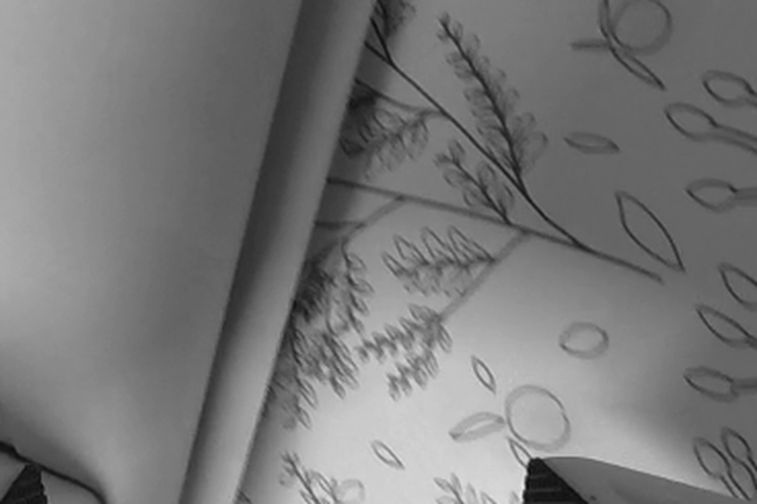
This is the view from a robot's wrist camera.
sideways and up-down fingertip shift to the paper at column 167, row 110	Left 2 cm; up 4 cm
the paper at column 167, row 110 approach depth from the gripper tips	3 cm
